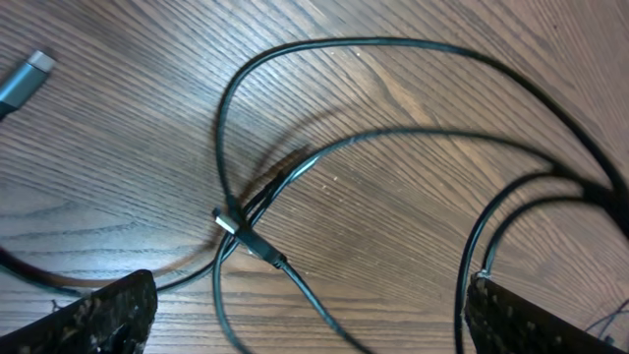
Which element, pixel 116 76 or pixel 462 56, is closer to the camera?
pixel 116 76

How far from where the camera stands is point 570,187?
39.3 cm

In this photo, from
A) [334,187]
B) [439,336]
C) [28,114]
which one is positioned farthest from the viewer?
[439,336]

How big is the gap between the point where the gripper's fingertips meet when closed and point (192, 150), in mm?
127

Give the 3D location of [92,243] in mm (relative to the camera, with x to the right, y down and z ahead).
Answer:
(-127, 38, 181)

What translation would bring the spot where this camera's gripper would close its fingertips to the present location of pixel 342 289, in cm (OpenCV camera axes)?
(2.4, 6.4, 18.3)

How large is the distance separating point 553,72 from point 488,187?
12.7 cm

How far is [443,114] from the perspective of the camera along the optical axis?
0.865 ft

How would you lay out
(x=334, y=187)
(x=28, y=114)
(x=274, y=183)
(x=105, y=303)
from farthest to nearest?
1. (x=334, y=187)
2. (x=274, y=183)
3. (x=28, y=114)
4. (x=105, y=303)

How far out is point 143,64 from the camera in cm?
16.4

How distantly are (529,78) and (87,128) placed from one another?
35.0cm

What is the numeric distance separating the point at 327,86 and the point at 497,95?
0.566ft

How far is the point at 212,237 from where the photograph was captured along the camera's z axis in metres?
0.211

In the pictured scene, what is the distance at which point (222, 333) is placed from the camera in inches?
9.39

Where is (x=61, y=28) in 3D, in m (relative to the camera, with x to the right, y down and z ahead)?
(-0.117, -0.069, 0.146)

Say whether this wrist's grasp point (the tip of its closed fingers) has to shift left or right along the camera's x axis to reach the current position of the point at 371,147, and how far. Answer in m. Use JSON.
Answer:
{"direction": "right", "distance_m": 0.043}

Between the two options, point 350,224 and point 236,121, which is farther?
point 350,224

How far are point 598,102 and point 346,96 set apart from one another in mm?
331

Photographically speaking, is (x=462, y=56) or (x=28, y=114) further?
(x=462, y=56)

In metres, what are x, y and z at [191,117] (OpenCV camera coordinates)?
(-0.071, -0.034, 0.182)

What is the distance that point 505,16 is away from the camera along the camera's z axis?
0.850 feet

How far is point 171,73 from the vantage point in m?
0.171

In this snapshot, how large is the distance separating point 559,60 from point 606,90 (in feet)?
0.359

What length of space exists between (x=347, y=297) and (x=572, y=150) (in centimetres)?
31.5

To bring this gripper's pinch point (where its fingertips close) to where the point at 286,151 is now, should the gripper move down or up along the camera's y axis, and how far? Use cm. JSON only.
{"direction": "up", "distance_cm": 5.1}

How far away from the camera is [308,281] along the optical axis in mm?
258

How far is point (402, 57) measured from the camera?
0.753 feet
